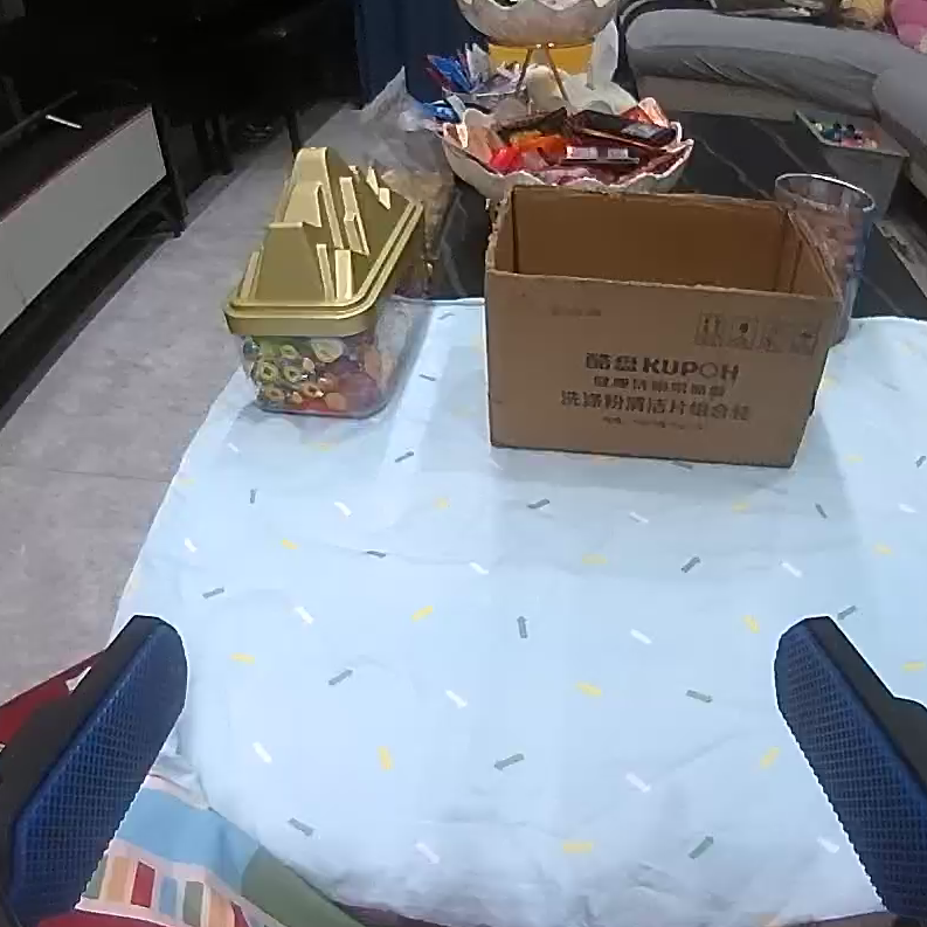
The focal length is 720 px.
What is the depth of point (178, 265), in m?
1.733
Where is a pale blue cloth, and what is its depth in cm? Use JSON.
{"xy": [485, 682], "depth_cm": 39.8}
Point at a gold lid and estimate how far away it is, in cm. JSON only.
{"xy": [336, 243], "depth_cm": 54.4}
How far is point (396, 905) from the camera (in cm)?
30.1
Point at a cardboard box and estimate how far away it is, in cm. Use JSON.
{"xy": [648, 323], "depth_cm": 45.1}
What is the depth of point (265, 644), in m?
0.419
